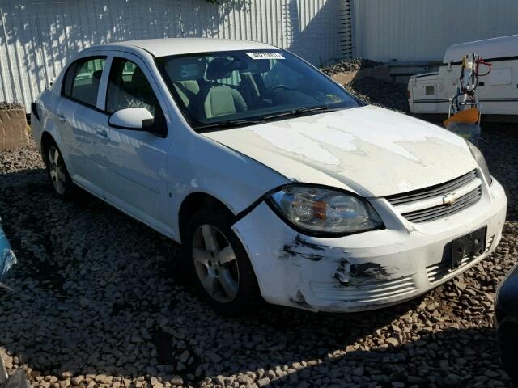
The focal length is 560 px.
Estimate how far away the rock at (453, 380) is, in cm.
280.1
